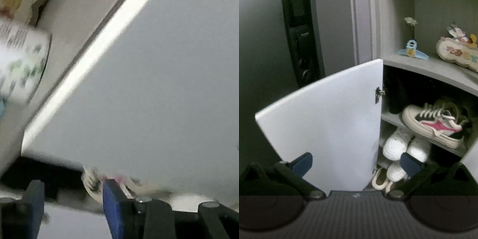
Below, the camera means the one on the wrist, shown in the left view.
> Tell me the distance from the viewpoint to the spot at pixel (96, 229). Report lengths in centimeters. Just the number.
66.1
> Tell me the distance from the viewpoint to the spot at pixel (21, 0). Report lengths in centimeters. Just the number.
44.8
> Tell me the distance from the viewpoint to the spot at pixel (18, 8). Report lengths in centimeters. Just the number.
46.2
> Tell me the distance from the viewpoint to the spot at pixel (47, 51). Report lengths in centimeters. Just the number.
27.5
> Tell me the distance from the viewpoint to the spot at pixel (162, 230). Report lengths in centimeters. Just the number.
8.1
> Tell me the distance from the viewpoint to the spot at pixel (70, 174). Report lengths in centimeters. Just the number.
60.1
